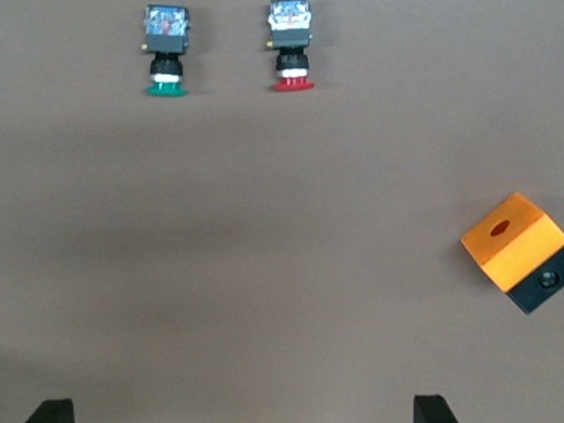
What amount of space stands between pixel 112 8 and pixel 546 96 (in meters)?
0.411

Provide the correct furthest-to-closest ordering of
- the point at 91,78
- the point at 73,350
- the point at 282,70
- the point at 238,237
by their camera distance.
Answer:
the point at 73,350
the point at 238,237
the point at 91,78
the point at 282,70

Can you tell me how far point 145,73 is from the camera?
0.541 metres

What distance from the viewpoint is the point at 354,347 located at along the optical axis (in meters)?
0.616

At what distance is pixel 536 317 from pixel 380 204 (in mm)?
206

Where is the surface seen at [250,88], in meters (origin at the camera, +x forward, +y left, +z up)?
(0.541, 0.029, 0.116)

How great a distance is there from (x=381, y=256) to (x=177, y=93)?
25.7 centimetres

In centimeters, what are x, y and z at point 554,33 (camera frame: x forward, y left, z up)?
(51.4, -24.6, 16.1)

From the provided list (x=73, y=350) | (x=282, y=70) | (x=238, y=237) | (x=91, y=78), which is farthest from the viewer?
(x=73, y=350)

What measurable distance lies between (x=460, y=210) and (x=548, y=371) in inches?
8.21

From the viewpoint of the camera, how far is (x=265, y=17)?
0.521 m

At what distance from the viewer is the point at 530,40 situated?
51.7 cm

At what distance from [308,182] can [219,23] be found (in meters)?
0.172

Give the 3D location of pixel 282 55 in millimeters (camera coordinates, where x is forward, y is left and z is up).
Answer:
(510, 0, 139)

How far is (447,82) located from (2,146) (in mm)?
435

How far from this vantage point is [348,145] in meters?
0.553

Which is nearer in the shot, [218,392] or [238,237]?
[238,237]

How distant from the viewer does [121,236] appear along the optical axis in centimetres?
58.9

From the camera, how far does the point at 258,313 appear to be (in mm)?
609

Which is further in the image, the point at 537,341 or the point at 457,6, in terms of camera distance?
the point at 537,341

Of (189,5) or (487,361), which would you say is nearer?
(189,5)

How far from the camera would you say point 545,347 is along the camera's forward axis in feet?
1.989

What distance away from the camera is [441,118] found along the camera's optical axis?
541 mm
